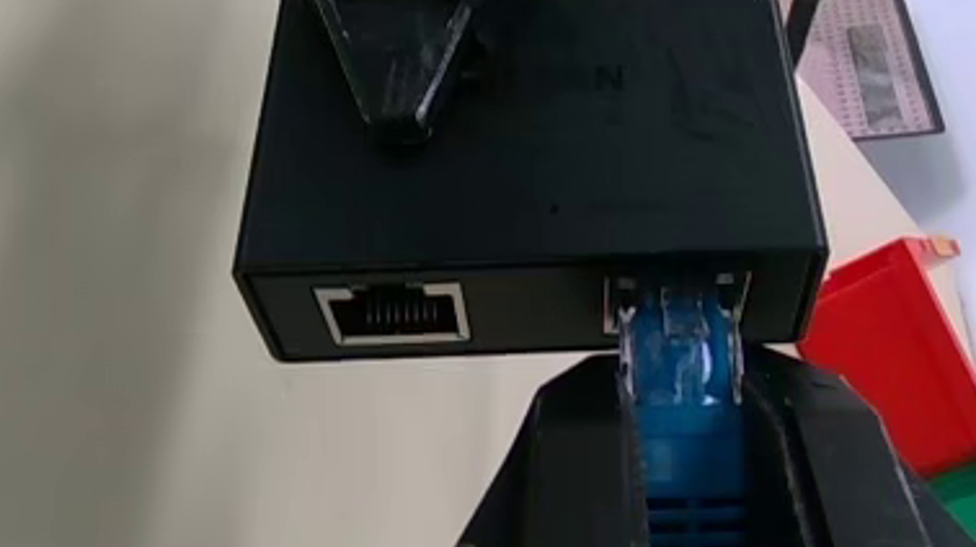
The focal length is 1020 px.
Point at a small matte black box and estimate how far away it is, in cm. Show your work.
Pixel: (626, 143)
Endpoints: (254, 159), (804, 136)
Size in pixels = √((804 - 254)² + (159 - 136)²) = 550 px
Actual size ≈ 5.4 cm
Distance = focal length × actual size / size in pixels = 1020 × 5.4 / 550 = 10.0 cm
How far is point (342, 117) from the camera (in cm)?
10.0
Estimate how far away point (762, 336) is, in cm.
9.7
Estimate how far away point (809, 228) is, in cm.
9.7
